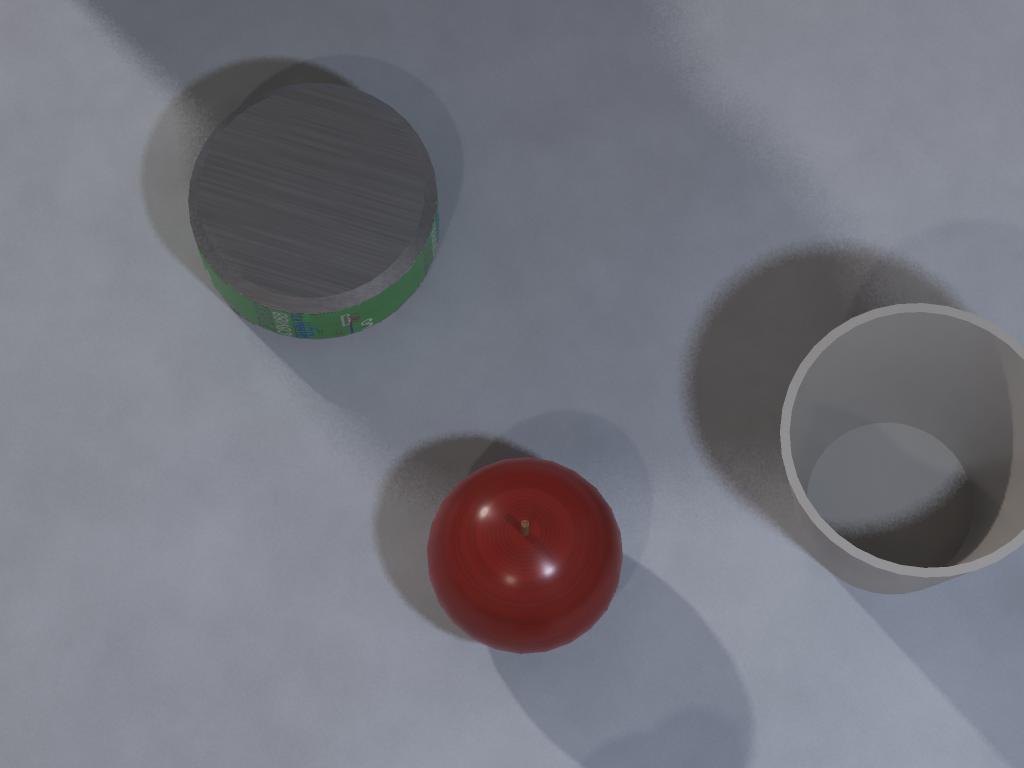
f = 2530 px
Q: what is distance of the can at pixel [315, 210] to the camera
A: It's about 85.7 cm away.
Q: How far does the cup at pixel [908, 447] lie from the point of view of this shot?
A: That's 86.2 cm.
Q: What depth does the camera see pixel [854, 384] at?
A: Depth: 83.4 cm.
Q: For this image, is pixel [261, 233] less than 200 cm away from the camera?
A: yes
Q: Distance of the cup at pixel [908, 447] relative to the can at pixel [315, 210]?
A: That's roughly 21.8 cm.
